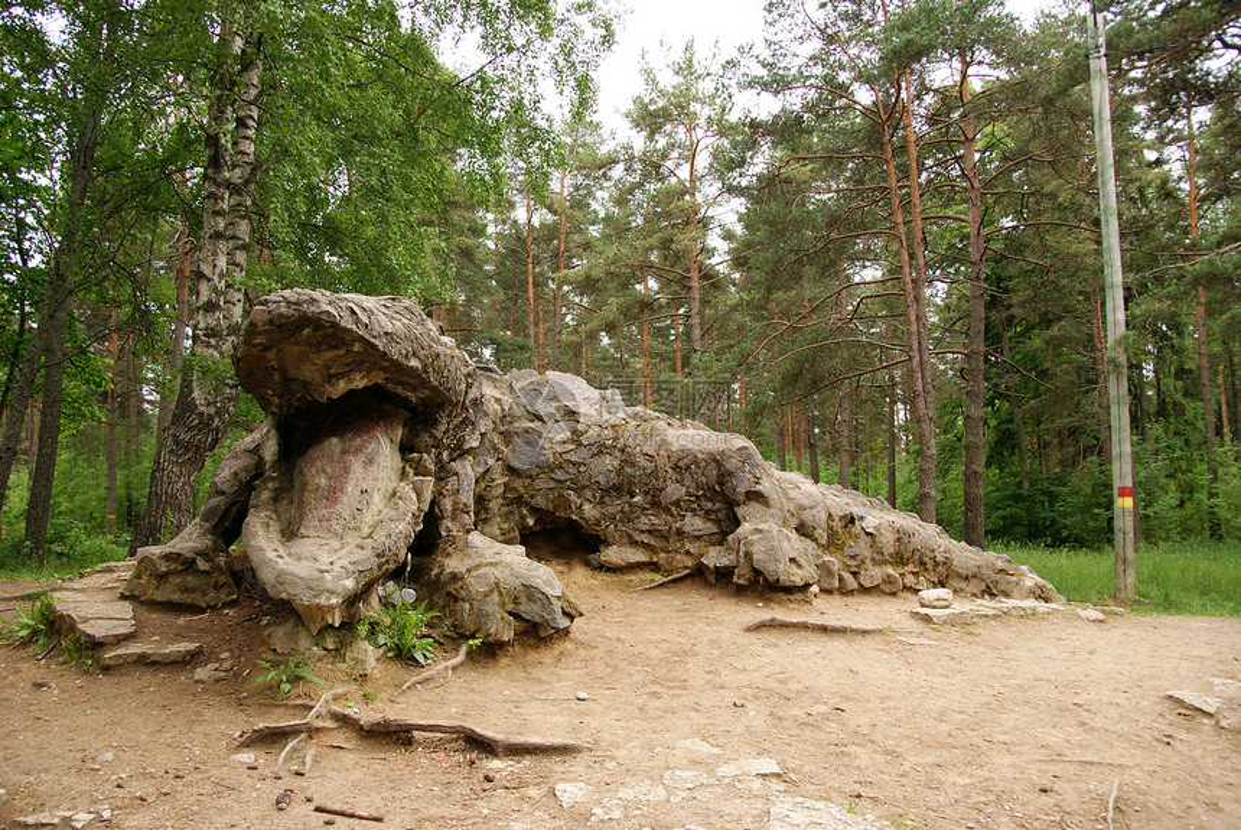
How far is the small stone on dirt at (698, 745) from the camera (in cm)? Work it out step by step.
Edge pixels: (676, 743), (721, 753)
True size ≈ 28.2 cm
Size in the image = √((721 − 676)² + (753 − 743)²) = 46 px
Focal length ≈ 580 px
Distance = focal length × true size ÷ size in the image = 580 × 28.2 ÷ 46 = 355.6 cm
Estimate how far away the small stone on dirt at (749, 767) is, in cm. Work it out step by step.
Edge pixels: (716, 770), (780, 768)
True size ≈ 35.3 cm
Size in the image = √((780 − 716)² + (770 − 768)²) = 64 px
Distance = focal length × true size ÷ size in the image = 580 × 35.3 ÷ 64 = 319.9 cm
